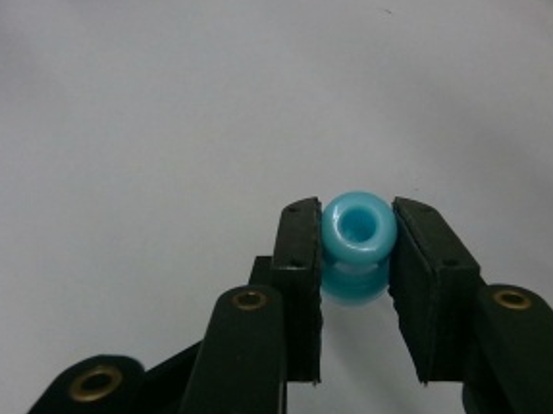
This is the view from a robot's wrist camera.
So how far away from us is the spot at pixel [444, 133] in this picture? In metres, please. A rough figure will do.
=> About 0.16 m.
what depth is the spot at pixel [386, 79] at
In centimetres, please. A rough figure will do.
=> Estimated at 18 cm.
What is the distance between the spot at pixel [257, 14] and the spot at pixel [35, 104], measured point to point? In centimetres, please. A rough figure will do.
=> roughly 11 cm
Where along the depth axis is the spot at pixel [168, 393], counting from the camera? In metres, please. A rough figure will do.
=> That's 0.07 m.
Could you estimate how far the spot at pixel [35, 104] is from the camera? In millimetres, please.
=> It's 203 mm away.
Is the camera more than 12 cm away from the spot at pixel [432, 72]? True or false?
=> True.
